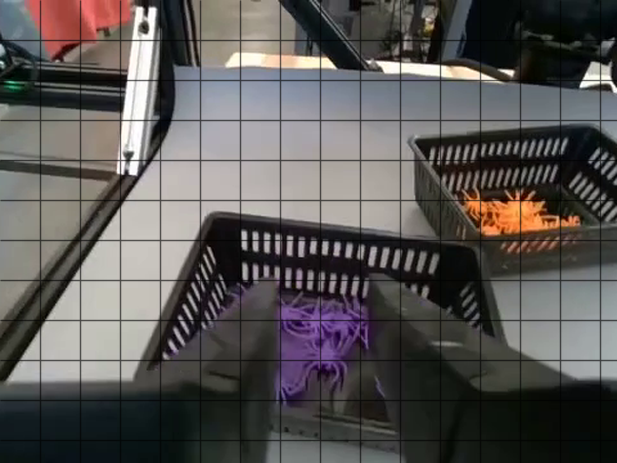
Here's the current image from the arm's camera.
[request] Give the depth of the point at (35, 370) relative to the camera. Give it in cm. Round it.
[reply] The point at (35, 370) sits about 22cm away.
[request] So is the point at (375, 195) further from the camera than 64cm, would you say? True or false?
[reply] False
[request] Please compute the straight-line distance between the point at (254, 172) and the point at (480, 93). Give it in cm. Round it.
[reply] Somewhere around 23cm.
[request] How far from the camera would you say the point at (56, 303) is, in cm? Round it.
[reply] Maybe 26cm.
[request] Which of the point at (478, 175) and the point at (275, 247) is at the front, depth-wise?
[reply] The point at (275, 247), I think.
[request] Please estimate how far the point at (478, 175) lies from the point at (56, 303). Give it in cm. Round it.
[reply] approx 32cm
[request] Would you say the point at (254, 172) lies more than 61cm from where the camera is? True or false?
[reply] False
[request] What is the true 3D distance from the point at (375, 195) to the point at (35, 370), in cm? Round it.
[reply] Around 27cm.
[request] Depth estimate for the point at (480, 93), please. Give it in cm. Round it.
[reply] About 41cm.
